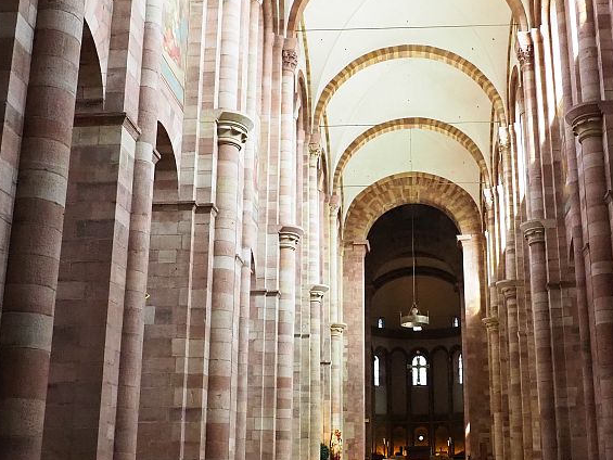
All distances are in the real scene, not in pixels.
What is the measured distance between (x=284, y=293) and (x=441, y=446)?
126 ft

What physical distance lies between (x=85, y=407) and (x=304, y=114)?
23.3 m

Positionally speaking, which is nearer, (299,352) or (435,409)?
(299,352)

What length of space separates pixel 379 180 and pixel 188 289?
1270 inches

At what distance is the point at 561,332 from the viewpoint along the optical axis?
72.6ft

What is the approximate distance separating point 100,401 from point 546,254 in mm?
16302

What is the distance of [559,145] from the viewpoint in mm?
23622

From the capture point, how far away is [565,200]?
858 inches

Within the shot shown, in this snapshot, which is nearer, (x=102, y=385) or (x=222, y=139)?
(x=102, y=385)

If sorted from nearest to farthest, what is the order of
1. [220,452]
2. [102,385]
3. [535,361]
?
[102,385]
[220,452]
[535,361]

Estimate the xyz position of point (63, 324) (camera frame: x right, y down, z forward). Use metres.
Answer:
(-3.50, 1.39, 11.79)

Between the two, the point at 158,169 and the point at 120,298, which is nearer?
the point at 120,298

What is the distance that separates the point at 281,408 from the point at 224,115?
434 inches

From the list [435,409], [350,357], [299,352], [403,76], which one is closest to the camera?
[299,352]

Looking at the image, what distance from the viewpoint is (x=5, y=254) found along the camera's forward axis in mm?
8988

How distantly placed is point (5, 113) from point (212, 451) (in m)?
9.72

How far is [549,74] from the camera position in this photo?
24579 mm

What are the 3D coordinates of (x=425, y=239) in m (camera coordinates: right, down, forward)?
(8.89, 0.68, 58.09)

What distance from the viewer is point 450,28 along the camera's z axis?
110 ft

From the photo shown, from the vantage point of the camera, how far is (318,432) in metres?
32.9

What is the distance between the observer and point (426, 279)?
64.7 m

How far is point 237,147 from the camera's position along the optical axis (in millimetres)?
17752

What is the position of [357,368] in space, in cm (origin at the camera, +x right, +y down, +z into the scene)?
(294, 797, 4490)
